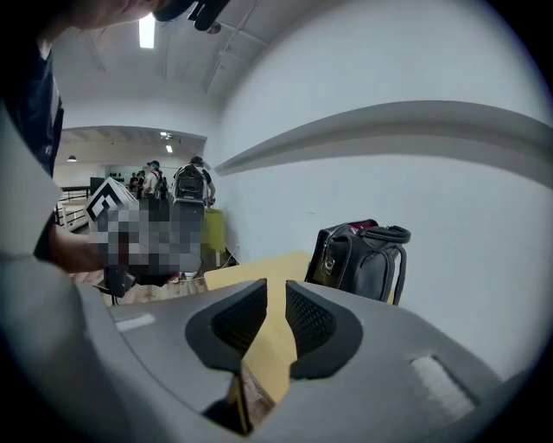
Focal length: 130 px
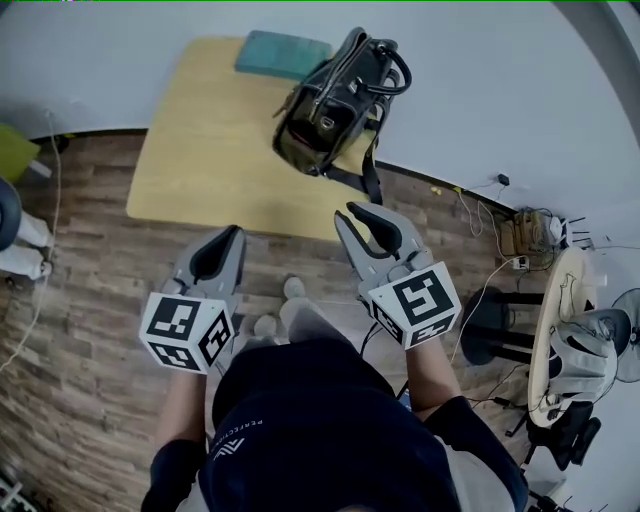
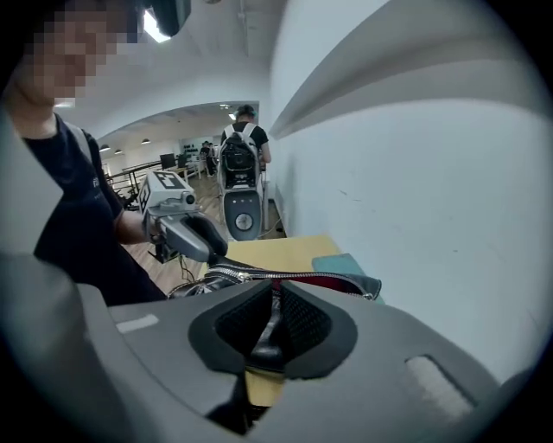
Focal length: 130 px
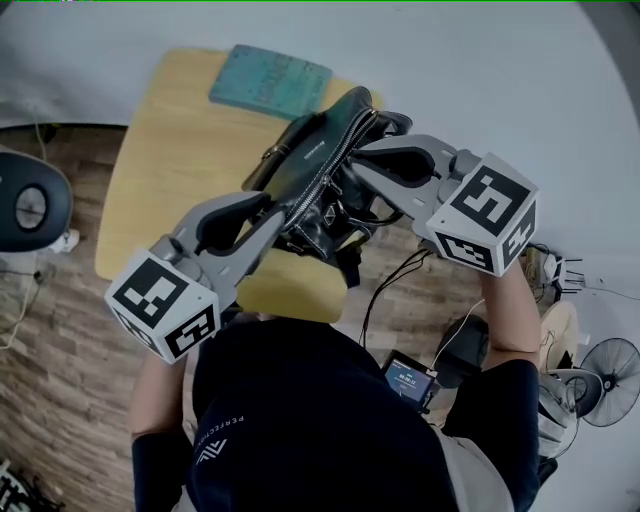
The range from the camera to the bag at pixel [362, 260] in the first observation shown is 7.5 in.
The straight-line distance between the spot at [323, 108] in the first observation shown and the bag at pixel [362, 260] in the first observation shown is 28.3 in.
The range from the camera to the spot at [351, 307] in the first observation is 2.4 in.
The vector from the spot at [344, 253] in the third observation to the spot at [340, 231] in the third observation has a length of 4.5 in.
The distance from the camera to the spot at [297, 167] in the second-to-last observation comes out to 44.3 in.
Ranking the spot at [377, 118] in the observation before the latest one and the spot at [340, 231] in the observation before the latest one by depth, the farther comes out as the spot at [340, 231] in the observation before the latest one.
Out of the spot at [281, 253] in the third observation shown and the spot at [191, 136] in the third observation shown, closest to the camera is the spot at [281, 253] in the third observation shown.
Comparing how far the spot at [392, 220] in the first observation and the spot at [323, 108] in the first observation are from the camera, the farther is the spot at [323, 108] in the first observation.
